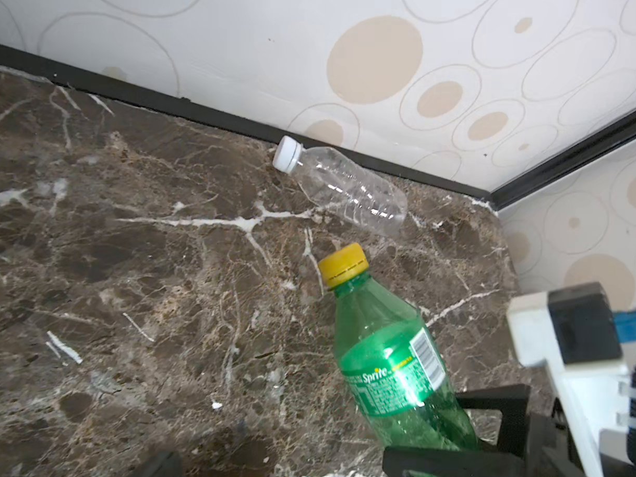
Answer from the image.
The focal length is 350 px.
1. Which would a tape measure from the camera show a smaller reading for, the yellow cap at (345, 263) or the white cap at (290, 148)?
The yellow cap.
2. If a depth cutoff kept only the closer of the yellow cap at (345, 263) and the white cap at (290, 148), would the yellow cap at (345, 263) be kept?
Yes.
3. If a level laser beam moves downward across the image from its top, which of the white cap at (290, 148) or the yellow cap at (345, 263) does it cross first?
The white cap.
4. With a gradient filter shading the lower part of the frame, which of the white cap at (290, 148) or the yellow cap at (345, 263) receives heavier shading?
The yellow cap.
